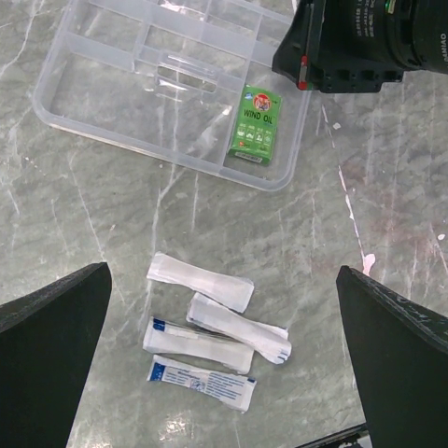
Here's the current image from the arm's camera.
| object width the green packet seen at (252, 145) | 0.033 metres |
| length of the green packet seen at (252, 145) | 0.060 metres |
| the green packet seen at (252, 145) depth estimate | 0.328 metres |
